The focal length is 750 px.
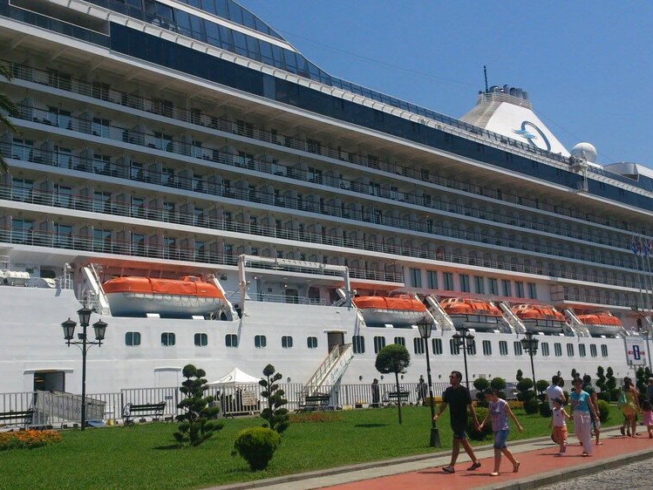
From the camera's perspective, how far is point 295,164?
43.0 m

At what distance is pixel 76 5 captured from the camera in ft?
109

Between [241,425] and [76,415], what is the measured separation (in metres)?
6.09

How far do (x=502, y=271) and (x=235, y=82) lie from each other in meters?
25.3

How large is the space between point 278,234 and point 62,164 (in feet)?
40.9

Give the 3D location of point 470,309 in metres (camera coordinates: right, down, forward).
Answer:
(8.78, 3.91, 46.03)

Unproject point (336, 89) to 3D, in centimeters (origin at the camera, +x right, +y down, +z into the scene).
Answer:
(63, -942, 4541)

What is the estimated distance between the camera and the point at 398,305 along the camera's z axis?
4143 cm

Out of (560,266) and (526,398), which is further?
(560,266)

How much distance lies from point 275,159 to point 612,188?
128 feet

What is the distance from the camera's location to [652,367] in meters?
64.1

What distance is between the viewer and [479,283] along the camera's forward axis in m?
53.5

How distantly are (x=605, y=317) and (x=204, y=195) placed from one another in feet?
116

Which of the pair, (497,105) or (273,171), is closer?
(273,171)

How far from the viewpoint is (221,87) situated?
3741cm

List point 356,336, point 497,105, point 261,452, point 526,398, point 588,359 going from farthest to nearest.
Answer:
point 497,105 → point 588,359 → point 356,336 → point 526,398 → point 261,452

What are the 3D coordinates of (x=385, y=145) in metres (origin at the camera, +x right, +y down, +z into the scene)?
(3.75, -6.33, 47.61)

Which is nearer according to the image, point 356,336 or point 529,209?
point 356,336

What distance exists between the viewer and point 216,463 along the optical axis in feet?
50.1

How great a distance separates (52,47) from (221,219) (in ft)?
36.2

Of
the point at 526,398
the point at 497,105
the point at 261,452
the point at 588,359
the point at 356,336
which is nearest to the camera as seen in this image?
the point at 261,452

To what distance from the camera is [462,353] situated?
142 ft

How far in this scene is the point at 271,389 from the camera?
72.5 ft
